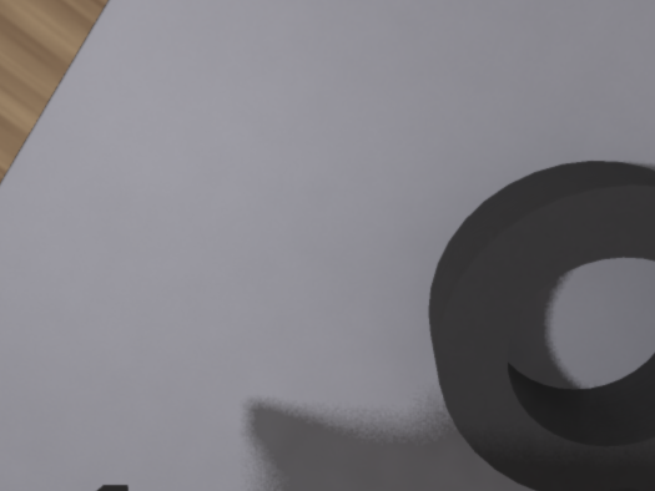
Input: Between the point at x=463, y=381 and the point at x=23, y=370, which is at greater depth?
Output: the point at x=23, y=370
Input: Between the point at x=230, y=455 and the point at x=147, y=101, which is at greater depth?
Output: the point at x=230, y=455
Input: Between the point at x=142, y=421 and the point at x=483, y=254, which is at greater depth?
Output: the point at x=142, y=421
Input: how far is the point at x=23, y=370 from the point at x=147, y=101 in real life
Output: about 0.061 m
